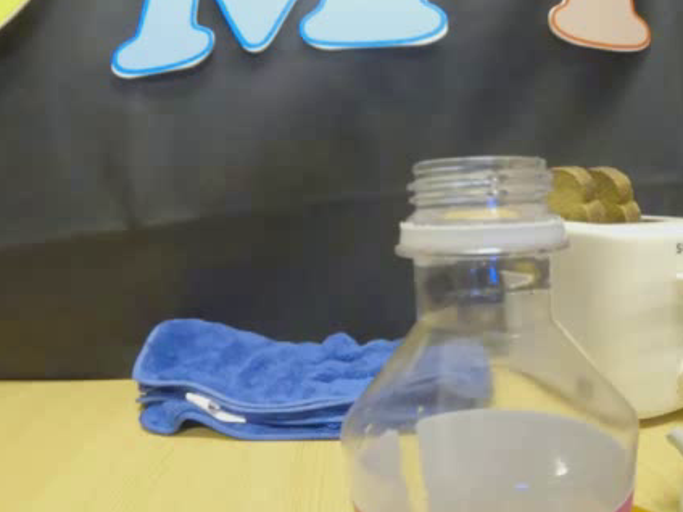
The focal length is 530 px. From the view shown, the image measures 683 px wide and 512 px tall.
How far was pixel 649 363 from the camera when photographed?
1.086 feet

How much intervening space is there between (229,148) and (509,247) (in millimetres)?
478

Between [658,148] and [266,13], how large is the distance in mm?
466

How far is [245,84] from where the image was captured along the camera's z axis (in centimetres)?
51.5

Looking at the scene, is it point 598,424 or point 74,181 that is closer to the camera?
point 598,424

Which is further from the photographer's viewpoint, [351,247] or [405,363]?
[351,247]

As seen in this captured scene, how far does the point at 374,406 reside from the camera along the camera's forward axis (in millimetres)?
99

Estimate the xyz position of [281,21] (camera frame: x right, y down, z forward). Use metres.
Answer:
(-0.081, -0.283, 0.503)

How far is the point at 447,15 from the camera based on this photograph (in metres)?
0.494

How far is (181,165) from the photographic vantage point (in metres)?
0.532

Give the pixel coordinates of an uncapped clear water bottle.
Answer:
(493,411)

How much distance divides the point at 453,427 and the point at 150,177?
0.524 metres

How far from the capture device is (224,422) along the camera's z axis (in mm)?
418

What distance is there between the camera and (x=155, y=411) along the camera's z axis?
443mm

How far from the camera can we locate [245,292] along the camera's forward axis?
543 mm

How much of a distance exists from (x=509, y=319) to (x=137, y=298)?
0.537 metres

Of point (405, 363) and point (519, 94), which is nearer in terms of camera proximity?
point (405, 363)

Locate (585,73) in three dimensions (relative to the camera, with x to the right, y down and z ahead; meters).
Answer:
(0.256, -0.240, 0.493)
